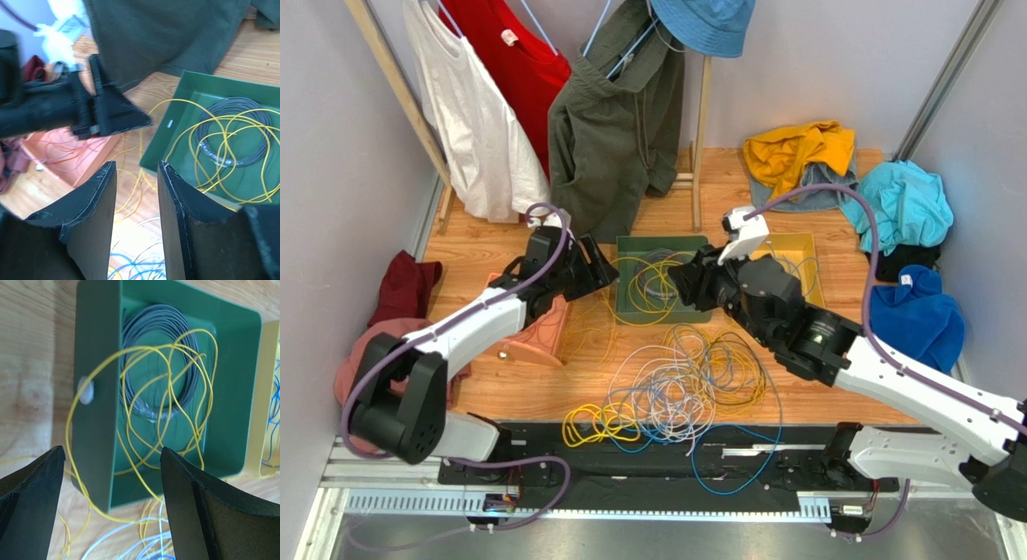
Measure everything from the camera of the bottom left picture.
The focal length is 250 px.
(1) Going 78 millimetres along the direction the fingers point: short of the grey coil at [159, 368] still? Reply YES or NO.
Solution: YES
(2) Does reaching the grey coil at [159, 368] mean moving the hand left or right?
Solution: right
